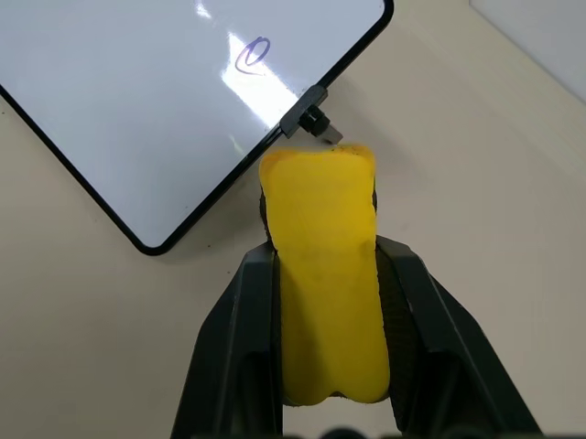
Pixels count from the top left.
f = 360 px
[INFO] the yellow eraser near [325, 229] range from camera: 0.086 m.
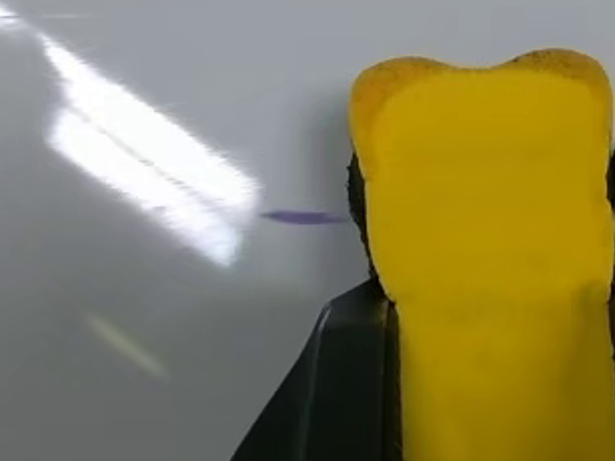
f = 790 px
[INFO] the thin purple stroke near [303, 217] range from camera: 0.116 m.
